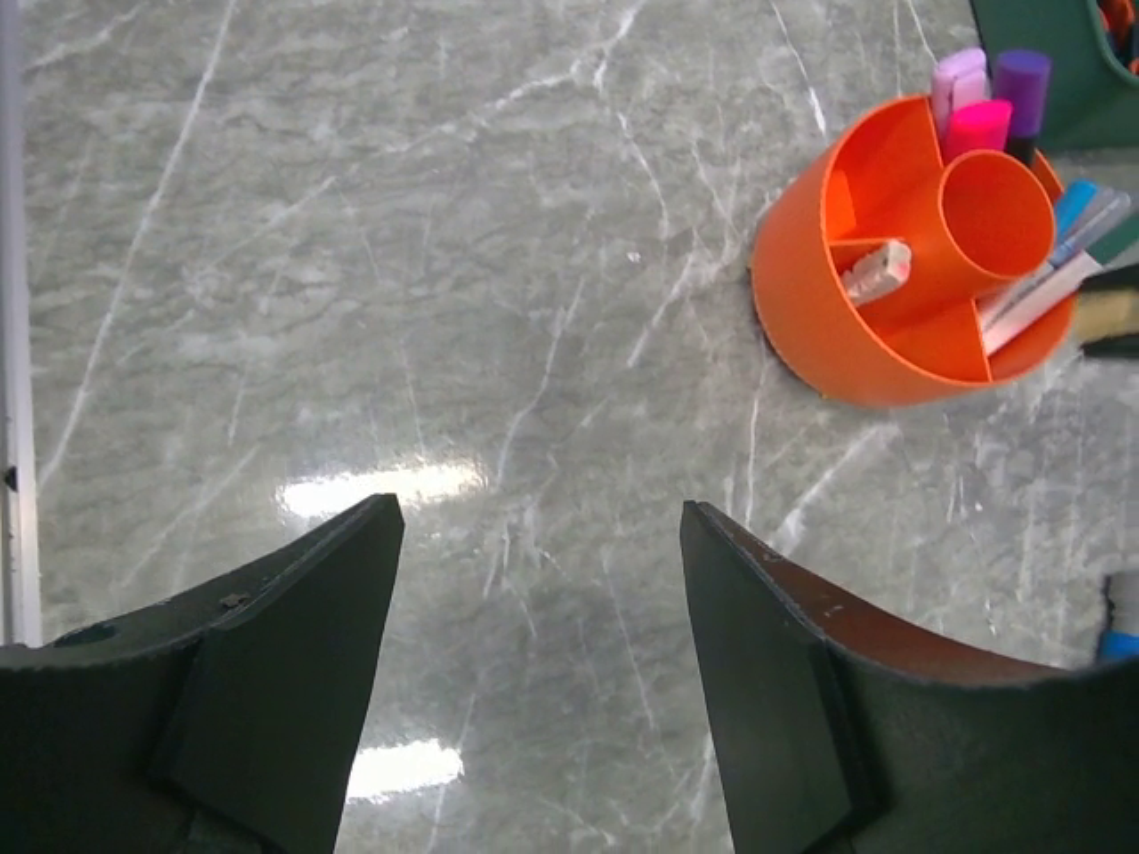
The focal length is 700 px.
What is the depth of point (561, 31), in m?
0.427
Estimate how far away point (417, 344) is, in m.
0.382
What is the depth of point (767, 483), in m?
0.400
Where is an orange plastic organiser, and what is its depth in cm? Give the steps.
Location: (974, 217)
Edges: (890, 102), (926, 401)
Size in pixels = √((926 - 890)² + (401 - 102)²) = 301 px
Real size ≈ 14.9 cm
Distance from the camera = focal length × real size / size in pixels = 700 × 14.9 / 301 = 34.7 cm
